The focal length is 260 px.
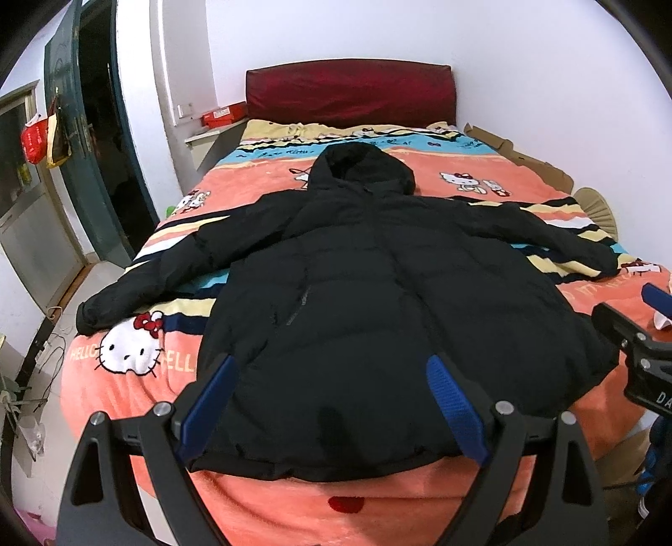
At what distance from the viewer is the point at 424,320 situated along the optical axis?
0.816 ft

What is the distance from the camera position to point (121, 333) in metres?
0.318

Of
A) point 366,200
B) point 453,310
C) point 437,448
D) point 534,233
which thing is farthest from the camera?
point 366,200

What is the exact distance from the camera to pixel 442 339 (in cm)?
22.4

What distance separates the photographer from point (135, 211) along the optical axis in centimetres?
127.9

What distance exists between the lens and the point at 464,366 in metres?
0.191

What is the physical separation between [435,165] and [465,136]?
594 millimetres

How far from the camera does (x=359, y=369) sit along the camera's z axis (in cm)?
20.4

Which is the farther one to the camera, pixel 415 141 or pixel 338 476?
pixel 415 141

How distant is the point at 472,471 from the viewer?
0.157 m

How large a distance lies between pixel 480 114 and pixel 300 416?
1791 mm

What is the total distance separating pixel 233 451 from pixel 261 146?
4.818 ft

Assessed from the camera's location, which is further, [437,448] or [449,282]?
[449,282]

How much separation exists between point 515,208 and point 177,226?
0.869 meters

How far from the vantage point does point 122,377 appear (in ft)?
0.855

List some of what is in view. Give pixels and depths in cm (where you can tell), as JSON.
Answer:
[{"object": "black hooded puffer jacket", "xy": [378, 303], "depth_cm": 27.2}, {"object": "dark red headboard", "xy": [349, 97], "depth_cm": 136.5}, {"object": "green door", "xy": [80, 139]}]

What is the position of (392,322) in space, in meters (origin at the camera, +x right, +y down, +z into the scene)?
(0.059, 0.040, 0.247)

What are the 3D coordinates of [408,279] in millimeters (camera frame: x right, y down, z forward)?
(101, -4, 336)
